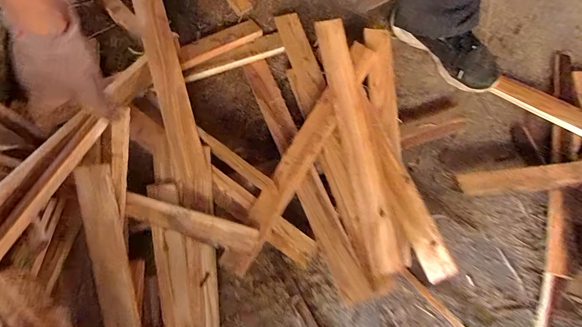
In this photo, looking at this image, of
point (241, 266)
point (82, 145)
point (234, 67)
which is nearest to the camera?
point (82, 145)

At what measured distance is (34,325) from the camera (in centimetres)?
47.9

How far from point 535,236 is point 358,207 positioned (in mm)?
356

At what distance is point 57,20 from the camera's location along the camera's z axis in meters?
0.33

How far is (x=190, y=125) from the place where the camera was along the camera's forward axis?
0.59 m

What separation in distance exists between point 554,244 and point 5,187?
2.981 feet

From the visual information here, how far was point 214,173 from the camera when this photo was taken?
0.62 m

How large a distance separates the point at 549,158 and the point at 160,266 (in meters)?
0.79

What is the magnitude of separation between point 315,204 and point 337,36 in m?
0.33

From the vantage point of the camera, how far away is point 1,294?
453mm

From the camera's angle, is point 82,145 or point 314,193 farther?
point 314,193

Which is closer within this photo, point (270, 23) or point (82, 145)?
point (82, 145)

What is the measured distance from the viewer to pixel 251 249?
582 mm

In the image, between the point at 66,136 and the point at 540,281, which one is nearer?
the point at 66,136

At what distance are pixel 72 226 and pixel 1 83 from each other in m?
0.40

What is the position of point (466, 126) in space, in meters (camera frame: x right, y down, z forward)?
(0.378, -0.080, 0.685)

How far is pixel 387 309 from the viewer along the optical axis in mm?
617

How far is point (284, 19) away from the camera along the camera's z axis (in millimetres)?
712

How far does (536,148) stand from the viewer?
65.3cm

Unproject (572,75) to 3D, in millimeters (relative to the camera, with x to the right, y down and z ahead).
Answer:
(634, -198, 712)

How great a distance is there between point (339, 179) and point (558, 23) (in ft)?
2.20

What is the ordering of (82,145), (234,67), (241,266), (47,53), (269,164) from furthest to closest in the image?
1. (234,67)
2. (269,164)
3. (241,266)
4. (82,145)
5. (47,53)

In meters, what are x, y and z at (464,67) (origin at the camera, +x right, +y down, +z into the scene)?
(0.374, -0.208, 0.684)
